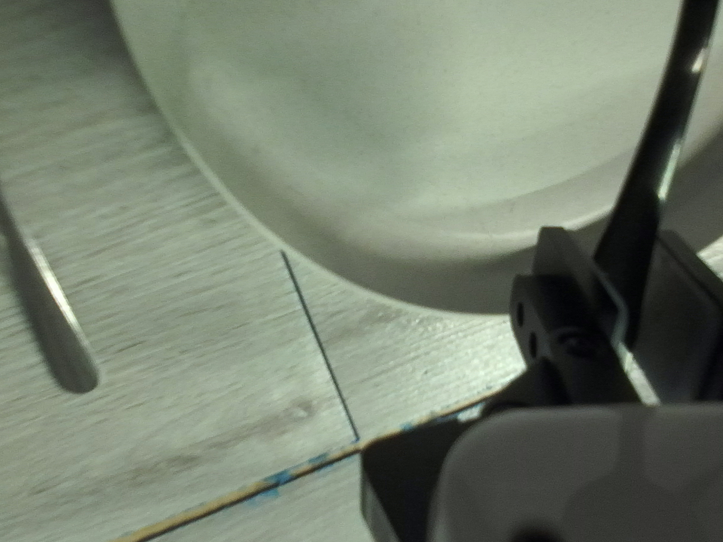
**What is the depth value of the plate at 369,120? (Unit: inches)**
7.7in

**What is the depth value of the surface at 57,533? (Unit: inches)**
9.1in

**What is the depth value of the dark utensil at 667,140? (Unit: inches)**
5.8in

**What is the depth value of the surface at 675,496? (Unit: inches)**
2.7in

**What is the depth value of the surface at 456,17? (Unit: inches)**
7.5in

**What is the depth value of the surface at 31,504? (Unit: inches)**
8.8in

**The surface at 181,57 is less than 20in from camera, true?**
yes

